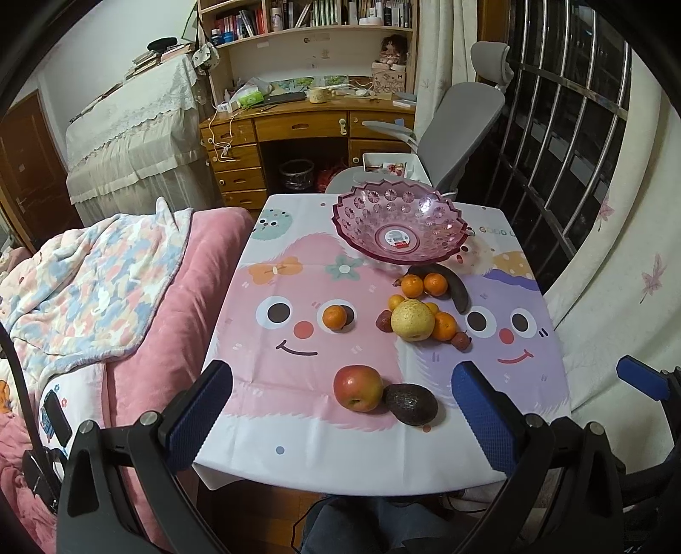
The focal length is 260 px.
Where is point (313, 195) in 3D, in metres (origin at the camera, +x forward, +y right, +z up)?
(0.677, -0.069, 0.252)

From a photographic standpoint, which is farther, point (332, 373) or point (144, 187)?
point (144, 187)

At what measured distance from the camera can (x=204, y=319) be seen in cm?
67.5

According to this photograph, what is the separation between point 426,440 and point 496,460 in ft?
1.02

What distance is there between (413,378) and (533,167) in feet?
2.42

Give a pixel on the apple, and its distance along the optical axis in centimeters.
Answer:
(358, 388), 32.2 centimeters

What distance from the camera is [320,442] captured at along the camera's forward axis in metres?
0.33

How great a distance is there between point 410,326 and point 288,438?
24.2cm

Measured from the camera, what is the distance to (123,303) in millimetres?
634

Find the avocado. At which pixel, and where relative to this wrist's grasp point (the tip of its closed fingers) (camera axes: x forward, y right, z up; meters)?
(411, 404), offset (0.184, 0.097, -0.117)

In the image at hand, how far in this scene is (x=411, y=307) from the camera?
1.219 ft

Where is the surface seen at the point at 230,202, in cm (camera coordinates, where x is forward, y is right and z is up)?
(156.8, -71.4, 57.2)

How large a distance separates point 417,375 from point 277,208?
1.706 feet

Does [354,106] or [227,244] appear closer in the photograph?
[227,244]

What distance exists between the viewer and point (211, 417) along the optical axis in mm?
87

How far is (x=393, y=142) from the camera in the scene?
1.18 meters

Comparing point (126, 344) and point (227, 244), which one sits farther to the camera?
point (227, 244)

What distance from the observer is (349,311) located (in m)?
0.46

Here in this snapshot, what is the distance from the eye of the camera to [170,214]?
855 millimetres
